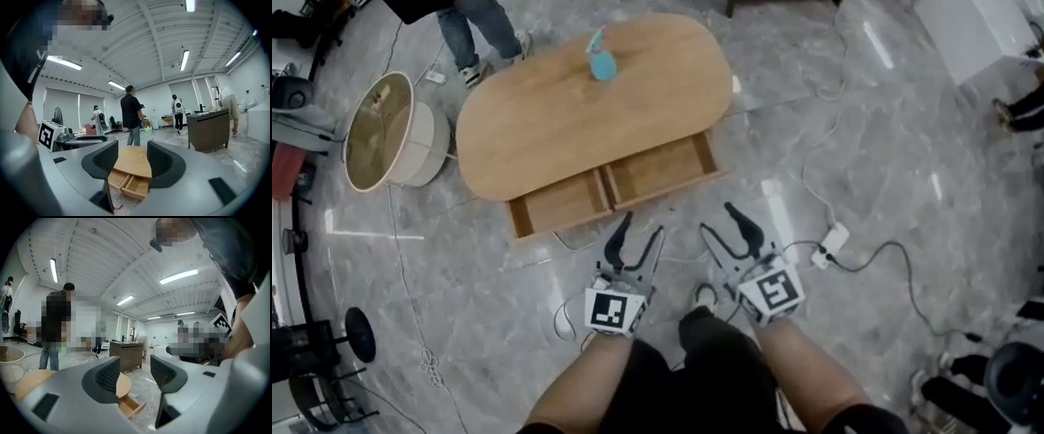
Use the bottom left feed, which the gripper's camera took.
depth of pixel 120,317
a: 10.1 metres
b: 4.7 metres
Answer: b
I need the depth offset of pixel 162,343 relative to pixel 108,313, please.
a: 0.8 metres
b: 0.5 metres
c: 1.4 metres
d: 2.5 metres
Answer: a
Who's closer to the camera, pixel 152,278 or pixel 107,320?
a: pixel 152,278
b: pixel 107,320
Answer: a
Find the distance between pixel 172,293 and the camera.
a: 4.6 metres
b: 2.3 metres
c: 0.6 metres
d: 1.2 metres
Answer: b
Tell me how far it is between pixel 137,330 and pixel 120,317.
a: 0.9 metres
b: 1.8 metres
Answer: b
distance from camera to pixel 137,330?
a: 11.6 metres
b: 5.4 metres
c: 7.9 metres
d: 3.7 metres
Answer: b
